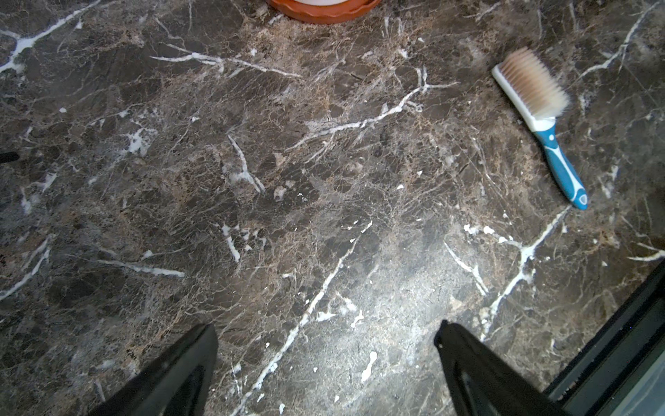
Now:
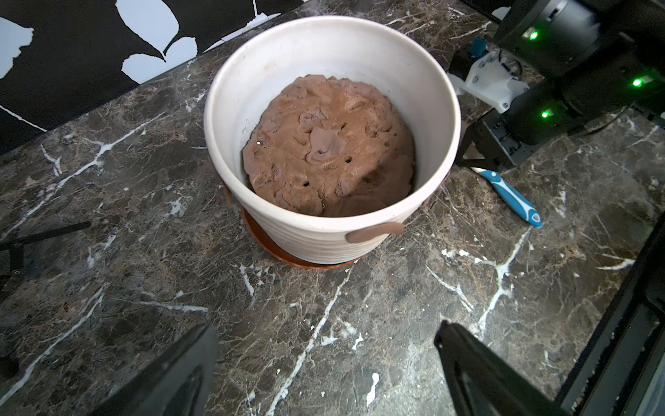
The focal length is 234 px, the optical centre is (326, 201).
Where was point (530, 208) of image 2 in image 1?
[580, 187]
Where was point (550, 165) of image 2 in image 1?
[609, 131]
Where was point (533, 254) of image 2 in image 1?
[565, 238]
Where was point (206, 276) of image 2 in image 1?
[180, 235]
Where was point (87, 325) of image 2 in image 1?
[34, 283]
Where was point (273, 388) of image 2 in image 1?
[261, 362]
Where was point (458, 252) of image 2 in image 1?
[483, 228]
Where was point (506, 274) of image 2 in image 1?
[530, 257]
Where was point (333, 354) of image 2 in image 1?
[329, 331]
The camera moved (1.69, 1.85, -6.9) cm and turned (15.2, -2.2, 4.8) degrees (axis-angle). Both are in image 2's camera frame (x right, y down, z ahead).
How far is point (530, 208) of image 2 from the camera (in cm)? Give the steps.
In image 1: (580, 187)
Lens distortion: small
With the camera's turn undone = (580, 187) rotated by (-15.2, 2.2, -4.8) degrees = (603, 227)
Parallax in x = 603 - 530 = 73 px
Pixels from centre = 603 - 326 = 277 px
Depth = (focal length * move right - pixels from centre * move ahead) / parallax = (234 * 1.69 - 277 * (-6.9)) / 73 = (395.46 - (-1911.3)) / 73 = 2306.76 / 73 = 31.6 cm
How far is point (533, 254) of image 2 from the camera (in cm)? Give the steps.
In image 1: (565, 238)
Lens distortion: small
With the camera's turn undone = (565, 238) rotated by (-15.2, 2.2, -4.8) degrees = (608, 285)
Parallax in x = 608 - 533 = 75 px
Pixels from centre = 608 - 326 = 282 px
Depth = (focal length * move right - pixels from centre * move ahead) / parallax = (234 * 1.69 - 282 * (-6.9)) / 75 = (395.46 - (-1945.8)) / 75 = 2341.26 / 75 = 31.2 cm
